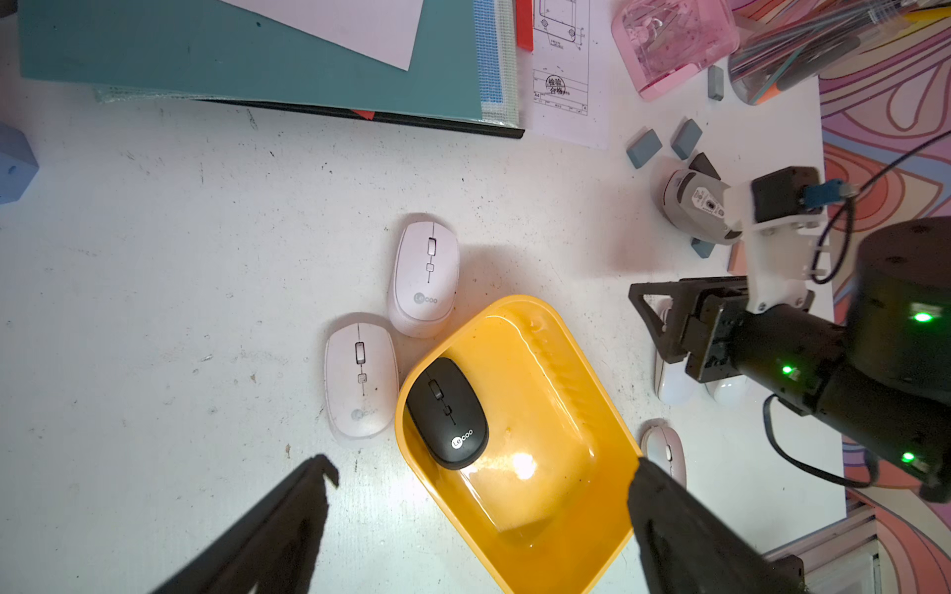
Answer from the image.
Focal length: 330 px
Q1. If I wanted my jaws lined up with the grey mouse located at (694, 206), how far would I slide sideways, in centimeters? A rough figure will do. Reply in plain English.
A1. To be in line with the grey mouse located at (694, 206), the fingertips should slide 26cm to the right.

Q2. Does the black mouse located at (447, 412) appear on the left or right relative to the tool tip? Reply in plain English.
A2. To center on the black mouse located at (447, 412), the arm must translate left.

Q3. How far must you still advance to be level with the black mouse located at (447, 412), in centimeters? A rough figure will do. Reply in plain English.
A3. In the gripper's forward direction, the gap from the tips to the black mouse located at (447, 412) measures 16cm.

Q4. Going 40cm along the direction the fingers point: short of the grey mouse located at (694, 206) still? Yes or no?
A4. no

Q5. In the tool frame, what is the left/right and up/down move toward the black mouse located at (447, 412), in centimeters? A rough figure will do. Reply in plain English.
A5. The alignment correction needed for the black mouse located at (447, 412) in the gripper frame is 3cm to the left and 14cm down.

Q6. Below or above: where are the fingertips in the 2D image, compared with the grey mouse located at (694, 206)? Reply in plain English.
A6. In the 2D image, the fingertips are below the grey mouse located at (694, 206).

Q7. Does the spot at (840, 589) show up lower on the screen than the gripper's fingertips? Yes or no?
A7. Yes.

